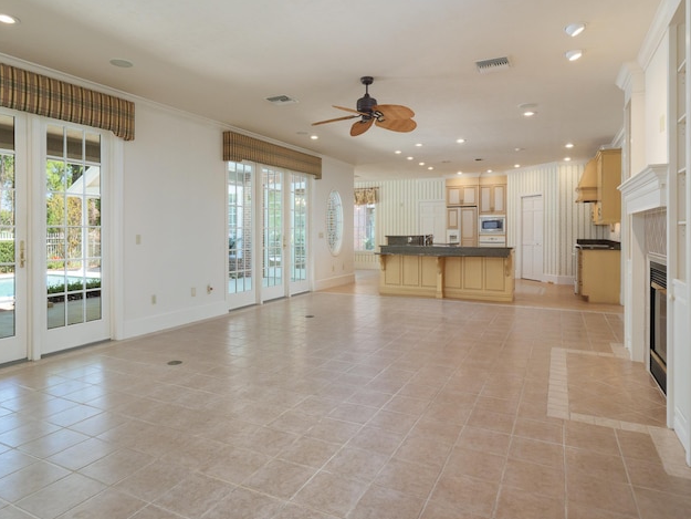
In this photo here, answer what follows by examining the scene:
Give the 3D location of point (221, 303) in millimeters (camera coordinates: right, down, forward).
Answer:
(-1862, 666, 6603)

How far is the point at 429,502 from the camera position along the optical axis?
6.45 ft

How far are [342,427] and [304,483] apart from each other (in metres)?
0.65

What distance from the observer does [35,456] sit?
2397mm

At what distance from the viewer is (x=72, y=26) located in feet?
11.2

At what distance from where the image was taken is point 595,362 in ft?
13.4

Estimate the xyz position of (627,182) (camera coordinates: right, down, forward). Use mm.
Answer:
(2423, -665, 3755)

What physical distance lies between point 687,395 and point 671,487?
54 cm

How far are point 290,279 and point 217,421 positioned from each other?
18.3 feet

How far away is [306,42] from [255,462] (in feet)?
10.6

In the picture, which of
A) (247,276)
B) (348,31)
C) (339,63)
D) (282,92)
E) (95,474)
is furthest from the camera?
(247,276)

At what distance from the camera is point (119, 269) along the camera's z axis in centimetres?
505

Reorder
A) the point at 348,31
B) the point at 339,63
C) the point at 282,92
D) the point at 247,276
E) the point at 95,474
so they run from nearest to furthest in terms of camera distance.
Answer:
the point at 95,474
the point at 348,31
the point at 339,63
the point at 282,92
the point at 247,276

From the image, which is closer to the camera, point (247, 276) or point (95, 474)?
point (95, 474)

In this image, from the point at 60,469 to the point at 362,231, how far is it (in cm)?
1227

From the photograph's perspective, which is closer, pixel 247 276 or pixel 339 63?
pixel 339 63

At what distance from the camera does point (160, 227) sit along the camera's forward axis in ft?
18.3

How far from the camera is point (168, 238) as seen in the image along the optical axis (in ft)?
18.7

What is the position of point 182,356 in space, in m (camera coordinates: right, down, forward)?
(-1.62, 0.97, 4.37)

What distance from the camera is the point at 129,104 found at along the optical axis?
500 centimetres

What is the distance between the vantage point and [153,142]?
5.45 meters

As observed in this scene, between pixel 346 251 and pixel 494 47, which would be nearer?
pixel 494 47

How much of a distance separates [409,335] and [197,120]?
4.09 m
